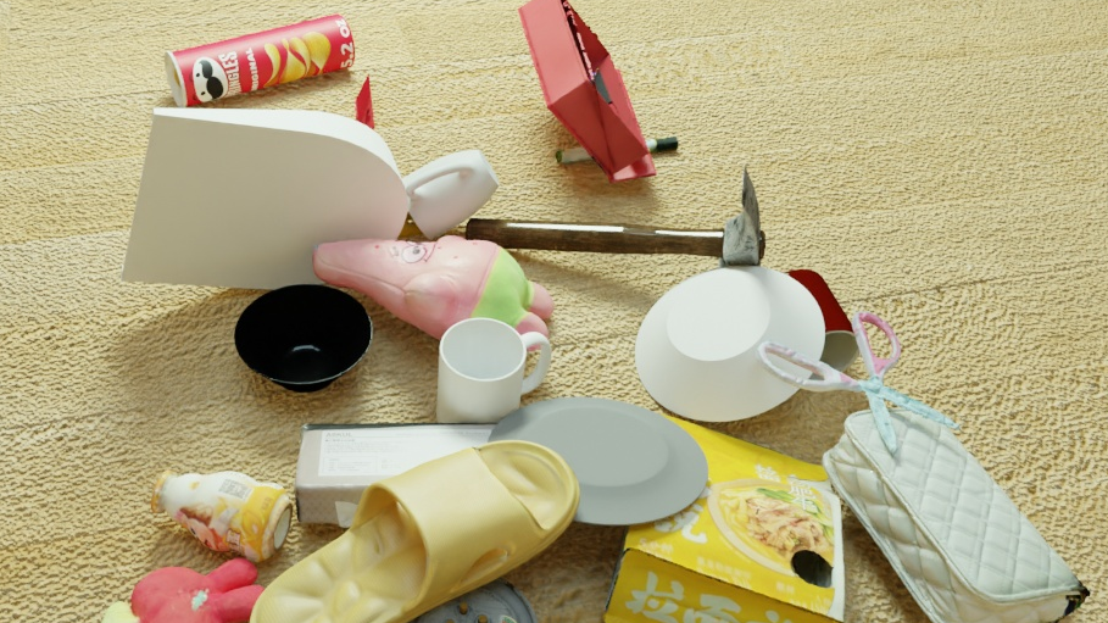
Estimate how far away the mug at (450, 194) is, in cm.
114.1
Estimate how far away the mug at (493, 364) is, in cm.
98.7
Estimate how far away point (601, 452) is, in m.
0.901
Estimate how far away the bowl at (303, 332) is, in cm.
102.6
